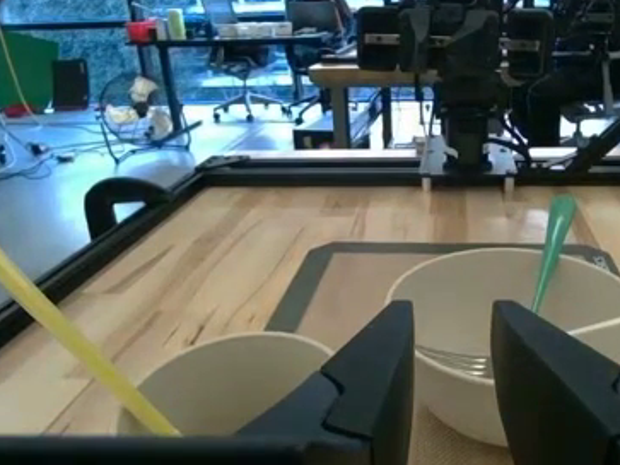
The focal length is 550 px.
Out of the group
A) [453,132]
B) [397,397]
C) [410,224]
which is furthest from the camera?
[453,132]

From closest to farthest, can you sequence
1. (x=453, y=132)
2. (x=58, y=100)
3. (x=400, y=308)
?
(x=400, y=308)
(x=453, y=132)
(x=58, y=100)

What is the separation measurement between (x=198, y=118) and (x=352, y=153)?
4.104 m

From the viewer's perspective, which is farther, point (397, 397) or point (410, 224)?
point (410, 224)

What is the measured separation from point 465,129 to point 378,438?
0.684m

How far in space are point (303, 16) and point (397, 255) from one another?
4066 millimetres

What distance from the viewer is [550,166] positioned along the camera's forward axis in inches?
27.94

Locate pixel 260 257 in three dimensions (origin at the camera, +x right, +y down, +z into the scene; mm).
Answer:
(-48, 25, 587)

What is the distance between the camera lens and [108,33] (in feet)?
15.560

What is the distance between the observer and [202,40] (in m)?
4.382

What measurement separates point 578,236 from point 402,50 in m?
0.265

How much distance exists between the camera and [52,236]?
3.323m

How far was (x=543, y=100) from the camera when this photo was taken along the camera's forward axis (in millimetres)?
2772

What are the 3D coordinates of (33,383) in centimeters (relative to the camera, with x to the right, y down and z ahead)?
(-19.2, 10.7, 42.8)

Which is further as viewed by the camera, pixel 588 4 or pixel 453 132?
pixel 588 4

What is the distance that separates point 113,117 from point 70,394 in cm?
477.2

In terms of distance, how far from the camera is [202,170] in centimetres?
84.6

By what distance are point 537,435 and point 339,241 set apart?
52.9 centimetres

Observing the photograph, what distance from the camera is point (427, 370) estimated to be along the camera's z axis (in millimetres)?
273

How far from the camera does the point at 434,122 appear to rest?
2.468 feet

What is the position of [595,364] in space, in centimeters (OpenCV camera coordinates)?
(3.9, 1.8, 7.1)

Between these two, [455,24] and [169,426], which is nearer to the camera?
[169,426]

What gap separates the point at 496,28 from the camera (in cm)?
51.2
